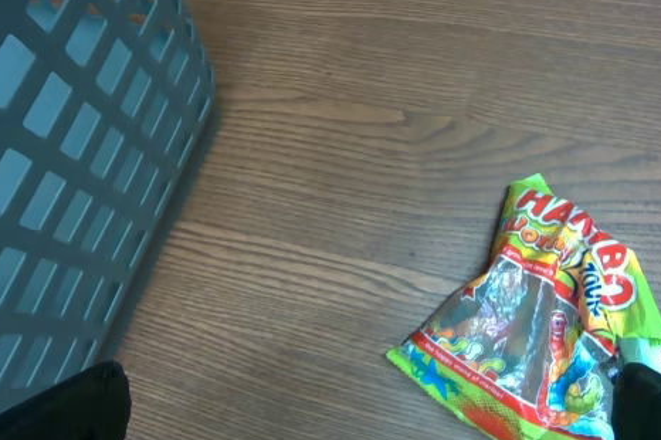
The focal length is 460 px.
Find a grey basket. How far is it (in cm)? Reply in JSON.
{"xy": [61, 80], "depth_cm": 19.6}
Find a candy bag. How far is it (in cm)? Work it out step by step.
Location: (509, 354)
Edges: (489, 434), (626, 249)
Size in pixels = √((626 − 489)² + (434 − 249)²) = 230 px
Real size ≈ 13.4 cm
Distance = focal length × real size / size in pixels = 460 × 13.4 / 230 = 26.8 cm
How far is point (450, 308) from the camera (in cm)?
28.8
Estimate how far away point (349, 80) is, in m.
0.376
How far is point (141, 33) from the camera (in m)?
0.237
